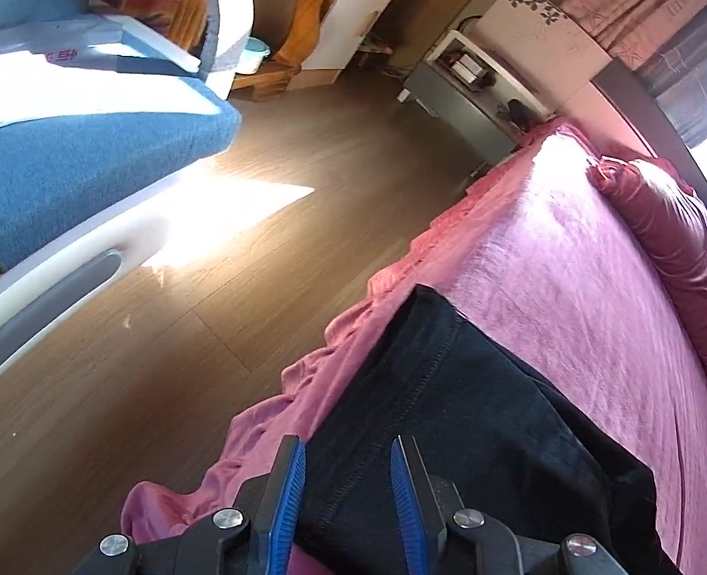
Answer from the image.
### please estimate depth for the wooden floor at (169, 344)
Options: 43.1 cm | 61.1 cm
61.1 cm

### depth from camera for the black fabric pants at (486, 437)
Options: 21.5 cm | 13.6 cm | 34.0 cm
21.5 cm

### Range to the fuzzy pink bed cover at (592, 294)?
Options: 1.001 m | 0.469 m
0.469 m

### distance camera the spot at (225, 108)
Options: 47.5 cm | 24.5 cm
47.5 cm

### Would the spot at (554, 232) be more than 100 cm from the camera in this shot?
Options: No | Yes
No

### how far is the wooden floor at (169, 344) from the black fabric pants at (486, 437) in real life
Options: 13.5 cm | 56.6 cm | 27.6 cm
56.6 cm

